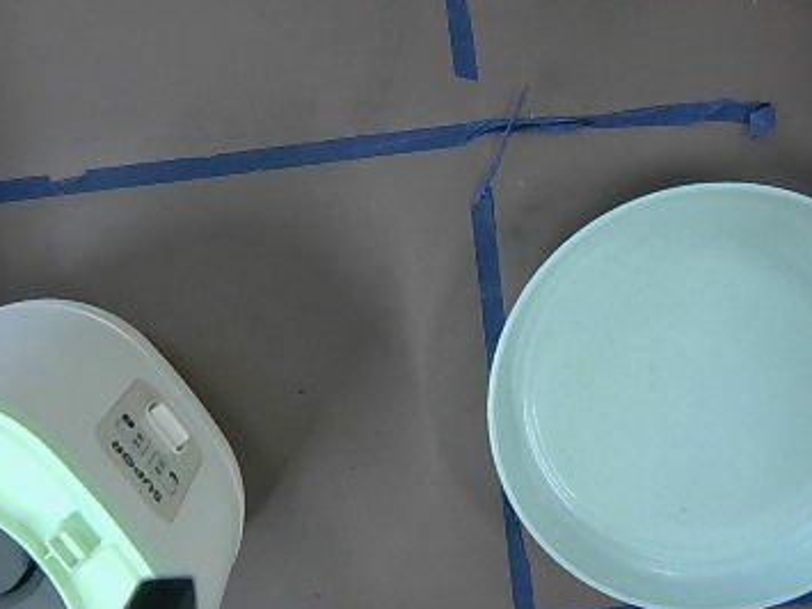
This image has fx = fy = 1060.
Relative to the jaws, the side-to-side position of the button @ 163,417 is 0.12 m to the left.
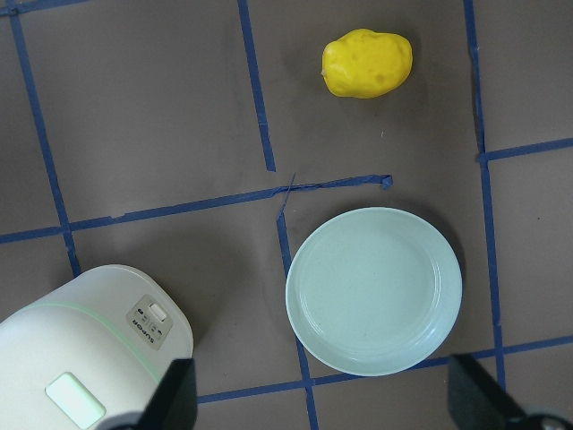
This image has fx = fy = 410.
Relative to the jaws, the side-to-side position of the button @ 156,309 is 0.14 m to the left.
